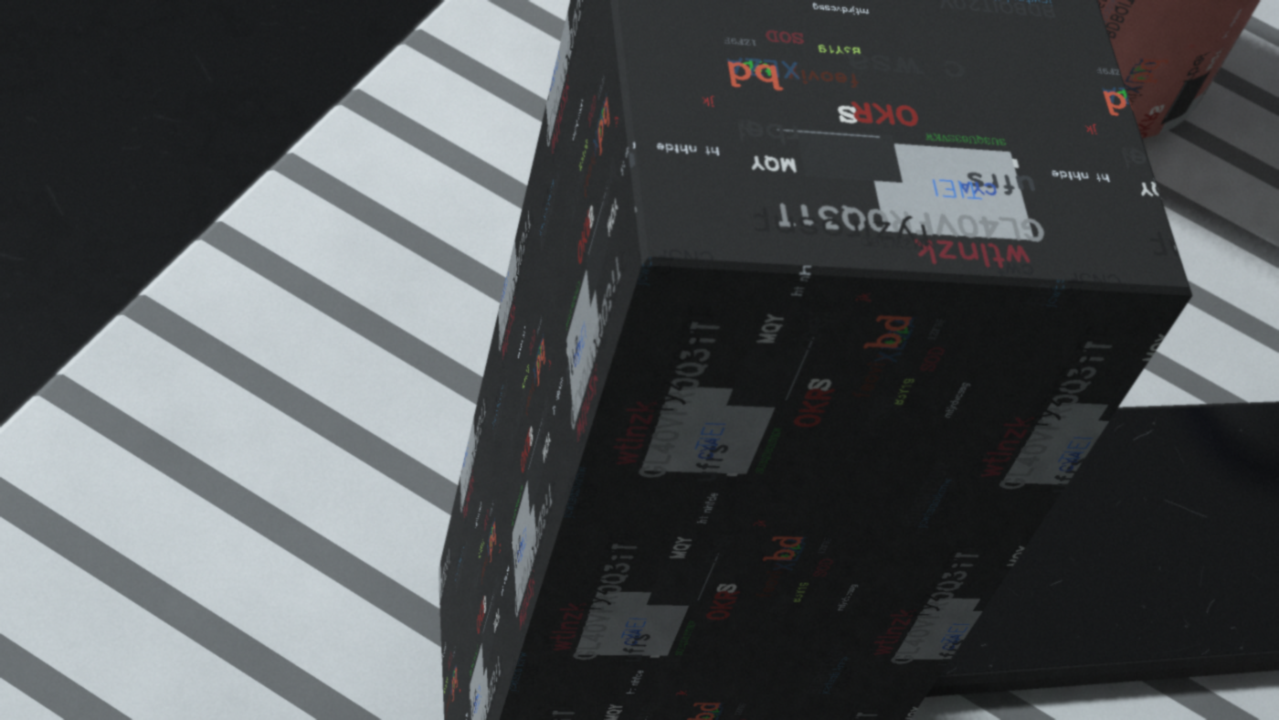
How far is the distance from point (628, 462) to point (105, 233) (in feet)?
4.78

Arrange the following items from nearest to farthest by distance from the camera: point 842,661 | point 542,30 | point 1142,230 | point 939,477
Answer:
point 1142,230 < point 939,477 < point 842,661 < point 542,30

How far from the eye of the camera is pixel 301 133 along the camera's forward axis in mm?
1778

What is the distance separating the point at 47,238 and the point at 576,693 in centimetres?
140.4

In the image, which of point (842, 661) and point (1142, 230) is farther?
point (842, 661)

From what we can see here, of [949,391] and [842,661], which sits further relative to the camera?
[842,661]

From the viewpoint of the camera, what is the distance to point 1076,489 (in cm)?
48.5

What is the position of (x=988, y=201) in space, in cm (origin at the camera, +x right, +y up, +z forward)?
(4.7, 2.1, 26.9)

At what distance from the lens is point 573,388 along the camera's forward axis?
294mm

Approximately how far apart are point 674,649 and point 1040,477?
7.1 cm

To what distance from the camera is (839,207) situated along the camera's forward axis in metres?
0.26

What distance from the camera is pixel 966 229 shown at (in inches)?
10.43

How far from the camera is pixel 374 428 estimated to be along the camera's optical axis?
0.47 m

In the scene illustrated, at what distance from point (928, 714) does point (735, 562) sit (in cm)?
15.3

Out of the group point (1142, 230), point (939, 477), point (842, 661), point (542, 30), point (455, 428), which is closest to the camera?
point (1142, 230)

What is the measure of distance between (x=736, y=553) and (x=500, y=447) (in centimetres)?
6.7

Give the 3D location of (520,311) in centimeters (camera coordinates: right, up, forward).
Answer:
(-2.1, 0.8, 34.6)

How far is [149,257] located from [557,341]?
1414 millimetres

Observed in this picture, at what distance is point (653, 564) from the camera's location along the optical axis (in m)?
0.31

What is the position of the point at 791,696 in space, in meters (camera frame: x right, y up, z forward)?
(0.027, -0.059, 0.352)

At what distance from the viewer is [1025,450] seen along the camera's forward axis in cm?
29.4

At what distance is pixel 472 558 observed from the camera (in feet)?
1.28
